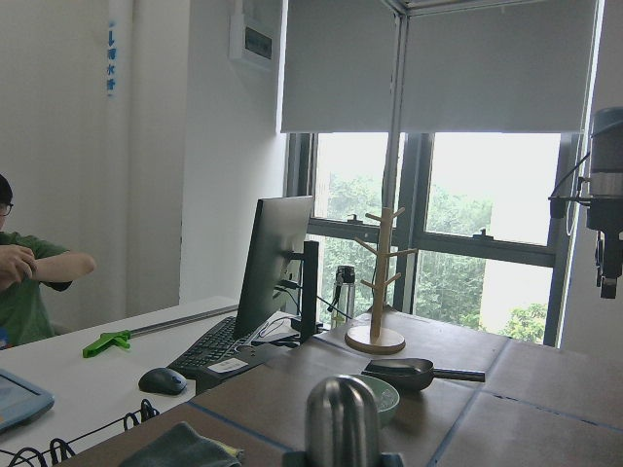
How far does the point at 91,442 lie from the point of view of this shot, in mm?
803
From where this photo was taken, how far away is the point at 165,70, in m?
2.394
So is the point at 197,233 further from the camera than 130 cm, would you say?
Yes
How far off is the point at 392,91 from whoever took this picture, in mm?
1398
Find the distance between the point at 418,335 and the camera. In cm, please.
123.8
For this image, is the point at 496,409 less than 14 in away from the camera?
No
